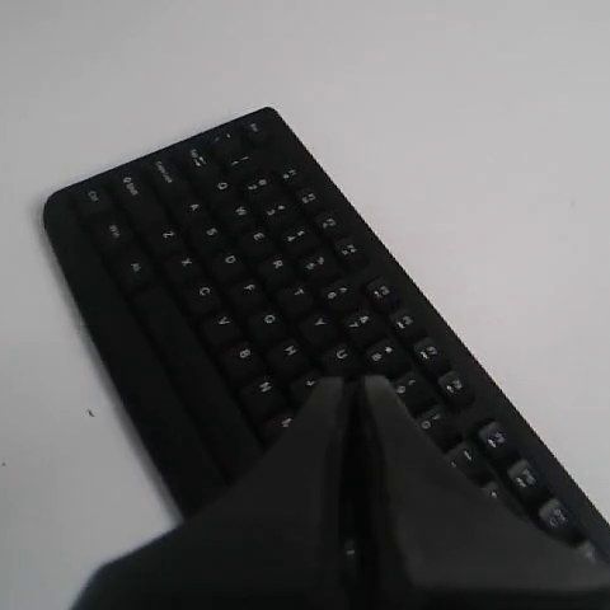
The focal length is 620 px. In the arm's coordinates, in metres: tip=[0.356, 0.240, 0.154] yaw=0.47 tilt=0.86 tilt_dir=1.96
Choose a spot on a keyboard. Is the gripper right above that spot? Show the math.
Keyboard: at (230, 280)
Where the gripper would land: (302, 547)
Offset right in the image ≈ -0.040 m
Offset up in the image ≈ 0.118 m
Image right, in the arm's axes = (cos(yaw), sin(yaw)) = (cos(0.47), sin(0.47)) = (0.892, 0.453)
Image up, in the arm's axes = (-sin(yaw), cos(yaw)) = (-0.453, 0.892)
Move = offset right · image right + offset up · image up = -0.040 · (0.892, 0.453) + 0.118 · (-0.453, 0.892) = (-0.089, 0.087) m
New position = tip + move = (0.356, 0.240) + (-0.089, 0.087) = (0.267, 0.327) m
Length of the move = √((-0.089)² + 0.087²) = 0.124 m
Lined up (within 0.02 m)? 0.124 ≥ 0.02, so no
